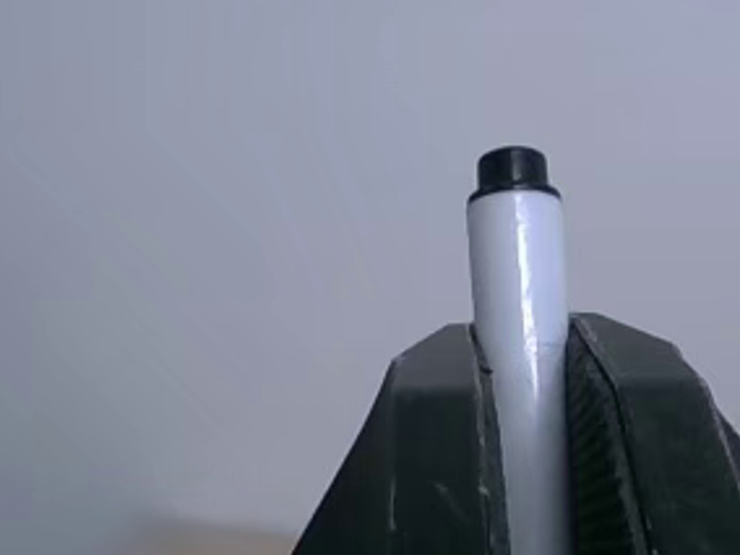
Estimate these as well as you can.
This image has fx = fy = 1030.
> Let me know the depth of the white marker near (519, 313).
~93 mm
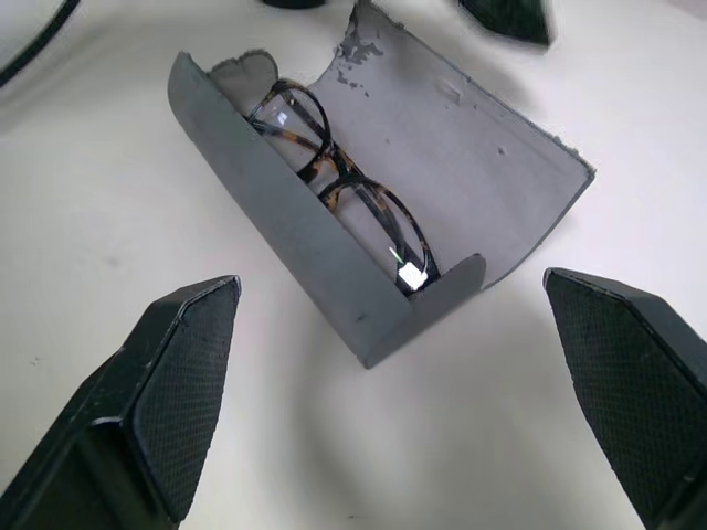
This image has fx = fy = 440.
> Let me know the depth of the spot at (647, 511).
~65 mm
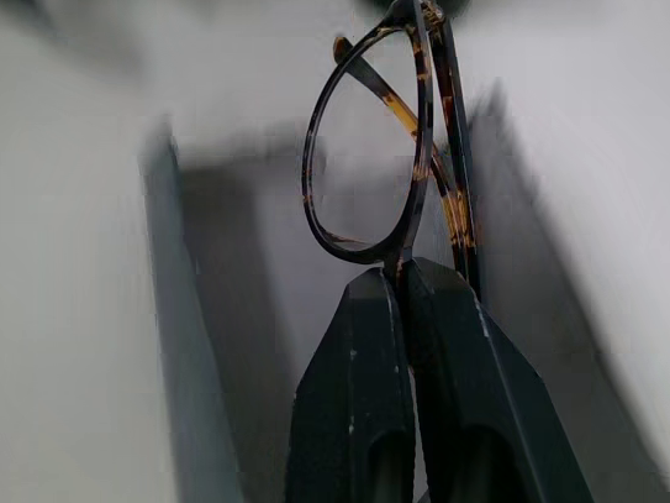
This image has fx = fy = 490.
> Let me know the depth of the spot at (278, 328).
~151 mm
